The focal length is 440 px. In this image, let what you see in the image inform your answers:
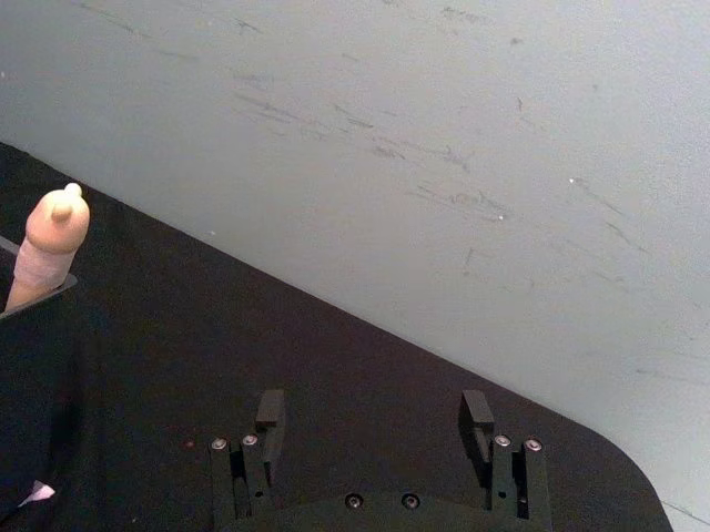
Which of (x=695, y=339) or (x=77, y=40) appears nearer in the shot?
(x=695, y=339)

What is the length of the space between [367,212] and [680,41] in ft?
0.869

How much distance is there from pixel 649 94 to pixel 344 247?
0.907 ft

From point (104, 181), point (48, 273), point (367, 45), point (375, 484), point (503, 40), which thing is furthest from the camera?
point (104, 181)

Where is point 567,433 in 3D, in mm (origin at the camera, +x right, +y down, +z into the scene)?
(196, 153, 395)

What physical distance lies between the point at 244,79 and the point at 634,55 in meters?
0.317

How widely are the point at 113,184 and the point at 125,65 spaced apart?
0.418ft

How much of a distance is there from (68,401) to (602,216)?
0.410 metres

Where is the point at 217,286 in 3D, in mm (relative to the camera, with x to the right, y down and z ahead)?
(-124, 19, 404)

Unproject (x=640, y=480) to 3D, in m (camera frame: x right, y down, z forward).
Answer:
(0.250, 0.186, 0.375)

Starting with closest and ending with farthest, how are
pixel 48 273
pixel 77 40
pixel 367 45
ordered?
1. pixel 48 273
2. pixel 367 45
3. pixel 77 40

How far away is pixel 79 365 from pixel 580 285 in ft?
1.300

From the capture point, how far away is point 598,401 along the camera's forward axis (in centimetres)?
41.6

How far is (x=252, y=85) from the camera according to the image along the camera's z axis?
40.2cm

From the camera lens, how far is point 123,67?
431 millimetres

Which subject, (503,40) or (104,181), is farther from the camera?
(104,181)

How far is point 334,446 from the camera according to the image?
302 mm

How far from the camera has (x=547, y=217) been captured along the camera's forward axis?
1.218ft

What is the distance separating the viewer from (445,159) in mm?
377

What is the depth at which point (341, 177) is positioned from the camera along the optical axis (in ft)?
1.342

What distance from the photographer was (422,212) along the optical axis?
39.9 centimetres

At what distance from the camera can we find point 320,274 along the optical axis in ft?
1.479

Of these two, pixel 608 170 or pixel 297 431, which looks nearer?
pixel 297 431
